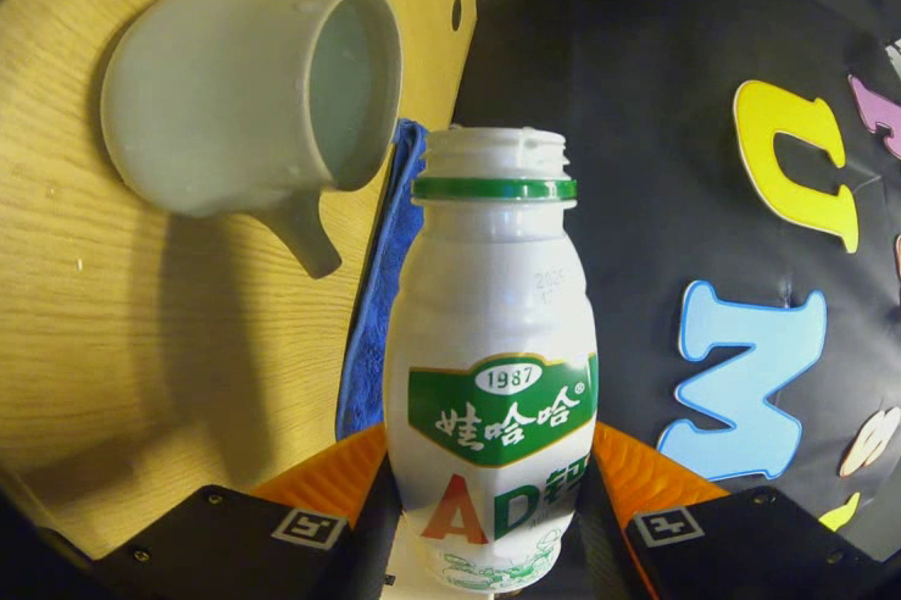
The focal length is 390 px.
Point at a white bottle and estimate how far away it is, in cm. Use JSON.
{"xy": [491, 344], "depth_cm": 7.5}
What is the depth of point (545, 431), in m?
0.08
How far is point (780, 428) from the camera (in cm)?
40.9
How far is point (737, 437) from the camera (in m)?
0.41
